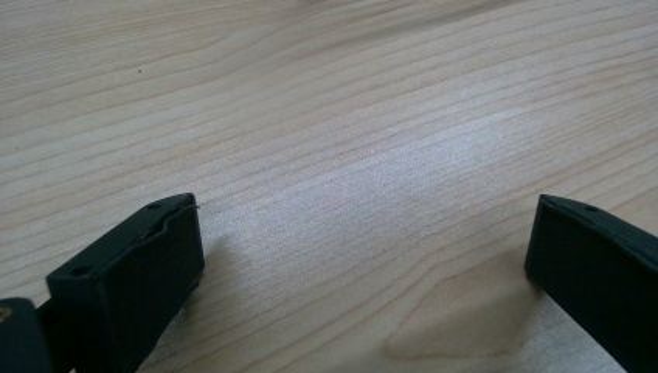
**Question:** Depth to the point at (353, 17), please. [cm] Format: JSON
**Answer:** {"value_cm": 14.5}

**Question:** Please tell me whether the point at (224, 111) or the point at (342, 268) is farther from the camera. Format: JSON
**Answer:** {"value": "point at (224, 111)"}

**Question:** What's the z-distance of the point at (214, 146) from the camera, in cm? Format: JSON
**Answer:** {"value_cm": 11.6}

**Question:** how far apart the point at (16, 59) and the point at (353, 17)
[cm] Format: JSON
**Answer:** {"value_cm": 13.8}

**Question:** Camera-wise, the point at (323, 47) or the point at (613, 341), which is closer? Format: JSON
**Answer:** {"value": "point at (613, 341)"}

